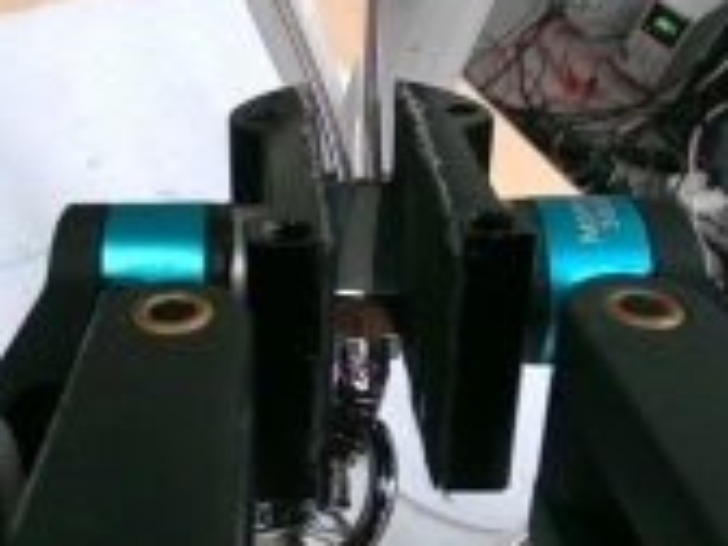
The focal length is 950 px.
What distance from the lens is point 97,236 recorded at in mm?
91

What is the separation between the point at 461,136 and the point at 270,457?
42 millimetres

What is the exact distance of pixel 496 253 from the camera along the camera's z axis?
0.089 m

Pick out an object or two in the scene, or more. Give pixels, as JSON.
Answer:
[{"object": "metal ring", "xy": [344, 483]}]

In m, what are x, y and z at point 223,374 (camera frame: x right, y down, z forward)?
(-0.010, 0.007, 0.068)

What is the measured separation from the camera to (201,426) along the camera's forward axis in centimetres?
6.3

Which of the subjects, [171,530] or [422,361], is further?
[422,361]

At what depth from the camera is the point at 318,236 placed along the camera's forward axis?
89mm

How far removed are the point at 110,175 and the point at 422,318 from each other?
0.952ft

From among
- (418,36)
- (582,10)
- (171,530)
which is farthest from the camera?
(582,10)

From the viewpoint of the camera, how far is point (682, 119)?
1.500 m

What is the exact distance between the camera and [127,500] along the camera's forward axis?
5.6cm

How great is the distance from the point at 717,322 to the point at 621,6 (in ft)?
5.490

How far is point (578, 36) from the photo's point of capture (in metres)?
1.677

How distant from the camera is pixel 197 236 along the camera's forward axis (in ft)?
0.298

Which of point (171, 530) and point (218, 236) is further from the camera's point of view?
point (218, 236)

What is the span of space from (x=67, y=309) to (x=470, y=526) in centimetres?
23.3

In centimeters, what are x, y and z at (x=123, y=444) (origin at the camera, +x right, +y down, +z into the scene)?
(-1.6, 1.1, 6.1)
